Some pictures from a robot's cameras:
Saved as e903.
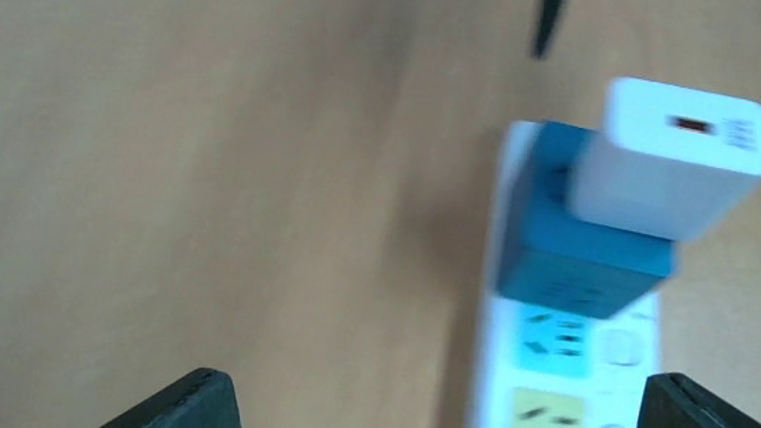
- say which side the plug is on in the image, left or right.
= right
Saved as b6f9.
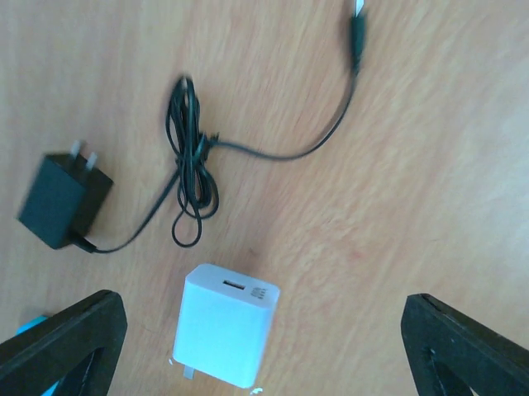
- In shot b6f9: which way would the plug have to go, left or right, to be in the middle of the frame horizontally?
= right
